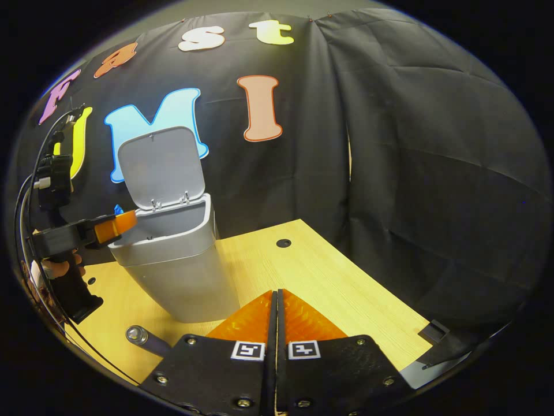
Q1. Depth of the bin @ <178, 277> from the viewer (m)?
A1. 0.260 m

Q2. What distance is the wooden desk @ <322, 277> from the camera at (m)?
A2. 0.449 m

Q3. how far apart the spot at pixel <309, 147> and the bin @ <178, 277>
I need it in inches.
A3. 25.3 in

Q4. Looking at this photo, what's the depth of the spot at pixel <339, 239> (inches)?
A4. 31.9 in

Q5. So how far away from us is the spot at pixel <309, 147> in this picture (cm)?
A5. 66.9 cm

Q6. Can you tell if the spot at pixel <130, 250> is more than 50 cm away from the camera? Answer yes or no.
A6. no

